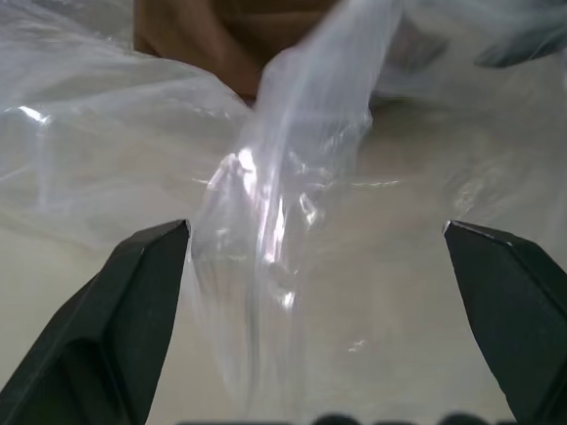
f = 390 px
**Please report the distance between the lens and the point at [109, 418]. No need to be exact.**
Approx. 6 centimeters

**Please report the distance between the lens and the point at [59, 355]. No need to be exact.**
Approx. 6 centimeters

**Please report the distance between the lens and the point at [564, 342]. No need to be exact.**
Approx. 6 centimeters

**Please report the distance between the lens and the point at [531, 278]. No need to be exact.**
Approx. 7 centimeters

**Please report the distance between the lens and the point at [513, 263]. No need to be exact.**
Approx. 8 centimeters

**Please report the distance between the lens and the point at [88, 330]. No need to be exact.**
Approx. 6 centimeters

